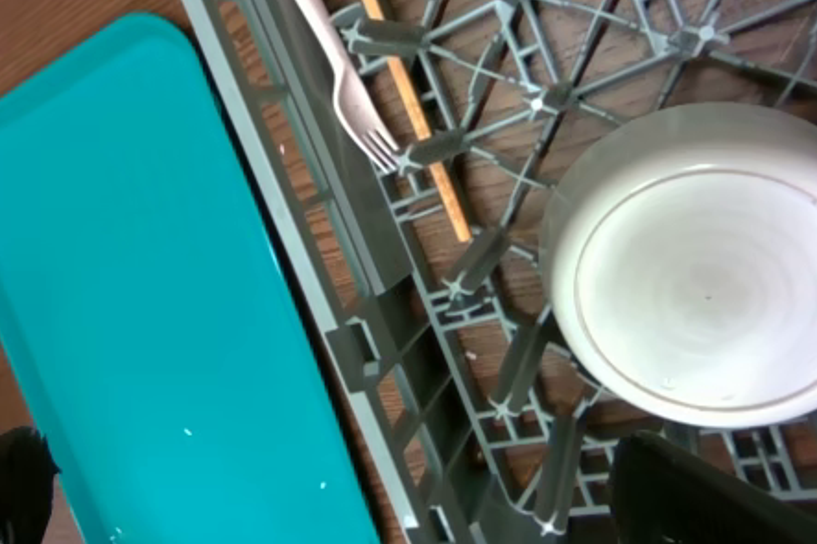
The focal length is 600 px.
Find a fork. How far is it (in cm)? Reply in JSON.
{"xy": [358, 115], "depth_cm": 30.3}
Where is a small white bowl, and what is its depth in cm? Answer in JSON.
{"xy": [723, 270], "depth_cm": 18.7}
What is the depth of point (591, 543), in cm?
30.2
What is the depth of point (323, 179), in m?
0.280
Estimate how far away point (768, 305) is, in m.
0.184
